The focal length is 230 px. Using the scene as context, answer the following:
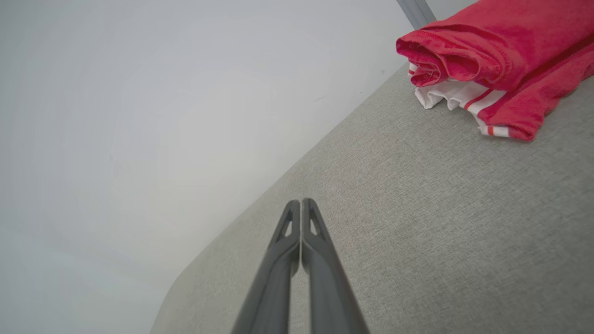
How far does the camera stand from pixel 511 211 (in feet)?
0.484

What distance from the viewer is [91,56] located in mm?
468

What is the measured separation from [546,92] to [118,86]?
0.695m

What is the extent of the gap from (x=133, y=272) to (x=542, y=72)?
3.537 ft

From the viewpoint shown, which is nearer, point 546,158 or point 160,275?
point 546,158

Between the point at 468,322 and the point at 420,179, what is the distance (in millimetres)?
114

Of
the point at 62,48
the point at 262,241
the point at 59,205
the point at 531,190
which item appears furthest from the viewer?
the point at 59,205

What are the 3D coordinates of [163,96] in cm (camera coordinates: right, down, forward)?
(-31.3, -16.5, 54.1)

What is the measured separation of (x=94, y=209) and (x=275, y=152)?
1.875 feet

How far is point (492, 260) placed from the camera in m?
0.142

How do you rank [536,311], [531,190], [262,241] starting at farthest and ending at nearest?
[262,241], [531,190], [536,311]

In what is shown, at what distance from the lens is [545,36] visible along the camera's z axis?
15.9 cm

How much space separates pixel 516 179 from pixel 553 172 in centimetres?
2.0

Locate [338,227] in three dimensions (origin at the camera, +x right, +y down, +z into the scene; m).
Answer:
(0.047, 0.066, 0.251)

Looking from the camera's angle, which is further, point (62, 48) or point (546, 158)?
point (62, 48)

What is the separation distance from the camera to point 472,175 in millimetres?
179

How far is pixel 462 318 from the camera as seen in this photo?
0.138 metres

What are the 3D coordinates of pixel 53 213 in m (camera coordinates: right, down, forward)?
(-0.720, 0.141, 0.656)

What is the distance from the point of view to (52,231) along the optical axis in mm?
692

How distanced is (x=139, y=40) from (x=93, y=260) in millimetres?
743

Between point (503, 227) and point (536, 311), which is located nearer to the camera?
point (536, 311)

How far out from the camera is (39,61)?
45.6 cm

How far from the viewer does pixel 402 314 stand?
6.41 inches
